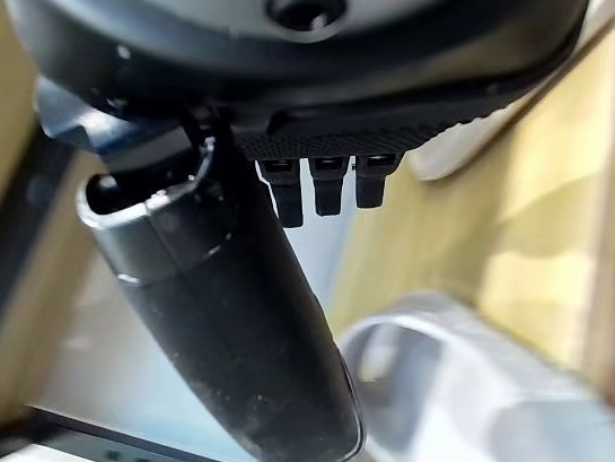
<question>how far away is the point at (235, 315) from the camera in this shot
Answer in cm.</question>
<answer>About 7.5 cm.</answer>
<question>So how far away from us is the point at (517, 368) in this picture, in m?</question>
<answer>About 0.146 m.</answer>
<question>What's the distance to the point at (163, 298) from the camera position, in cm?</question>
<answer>About 7.1 cm.</answer>
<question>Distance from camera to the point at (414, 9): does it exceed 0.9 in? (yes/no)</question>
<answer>Yes.</answer>
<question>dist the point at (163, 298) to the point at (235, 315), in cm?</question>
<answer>About 1.6 cm.</answer>
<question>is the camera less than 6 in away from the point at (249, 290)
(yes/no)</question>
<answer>Yes.</answer>
